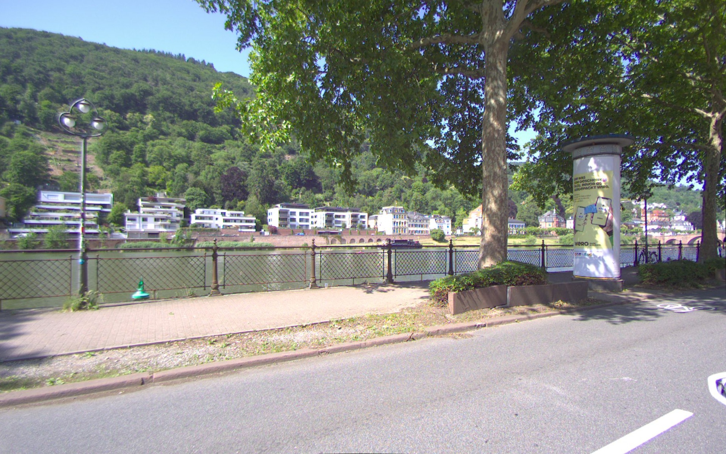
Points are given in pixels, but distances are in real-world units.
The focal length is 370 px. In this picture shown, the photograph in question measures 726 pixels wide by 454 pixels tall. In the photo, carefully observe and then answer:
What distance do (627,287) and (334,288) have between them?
8.60m

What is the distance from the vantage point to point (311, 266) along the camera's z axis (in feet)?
33.0

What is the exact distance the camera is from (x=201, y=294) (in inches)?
334

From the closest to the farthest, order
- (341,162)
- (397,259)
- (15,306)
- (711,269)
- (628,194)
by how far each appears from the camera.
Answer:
(15,306) → (341,162) → (397,259) → (711,269) → (628,194)

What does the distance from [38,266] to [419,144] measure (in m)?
8.01

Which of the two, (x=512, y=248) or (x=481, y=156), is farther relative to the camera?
(x=512, y=248)

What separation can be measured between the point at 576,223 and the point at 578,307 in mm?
3719

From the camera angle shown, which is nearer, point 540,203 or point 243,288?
point 243,288

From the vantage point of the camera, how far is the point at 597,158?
10777mm

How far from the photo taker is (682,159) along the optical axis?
2396cm

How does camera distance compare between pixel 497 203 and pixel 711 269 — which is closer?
pixel 497 203

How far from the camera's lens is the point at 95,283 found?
25.0 ft

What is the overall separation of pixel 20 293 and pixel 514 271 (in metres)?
9.81

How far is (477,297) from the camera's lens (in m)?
7.48

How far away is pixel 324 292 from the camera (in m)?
8.99

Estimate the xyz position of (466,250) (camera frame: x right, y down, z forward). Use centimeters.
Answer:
(352, 69, 1307)

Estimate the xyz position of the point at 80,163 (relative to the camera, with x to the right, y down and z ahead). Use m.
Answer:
(-5.51, -1.23, 7.20)

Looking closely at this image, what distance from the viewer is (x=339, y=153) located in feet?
34.0

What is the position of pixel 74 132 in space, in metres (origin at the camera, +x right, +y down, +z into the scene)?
(-5.59, -1.80, 7.14)

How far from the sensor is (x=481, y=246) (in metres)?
9.06

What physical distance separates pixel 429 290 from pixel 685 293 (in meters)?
7.82

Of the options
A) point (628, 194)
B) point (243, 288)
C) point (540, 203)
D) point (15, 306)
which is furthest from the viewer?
point (540, 203)

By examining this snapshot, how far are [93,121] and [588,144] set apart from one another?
1235 centimetres
